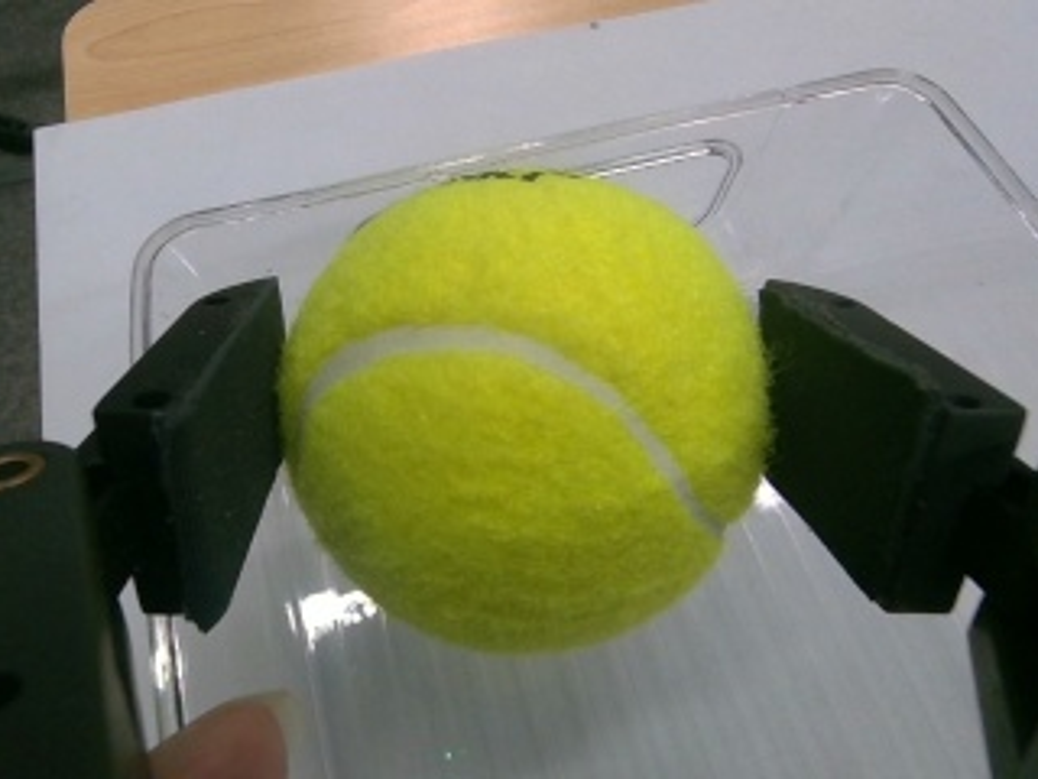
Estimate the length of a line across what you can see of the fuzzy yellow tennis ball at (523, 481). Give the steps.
Real span ≈ 5.3 cm
Opposite edges: (523, 173), (523, 650)
Apparent span = 650 - 173 = 477 px
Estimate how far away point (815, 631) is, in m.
0.16
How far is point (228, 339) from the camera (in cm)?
8.4
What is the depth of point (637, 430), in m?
0.07
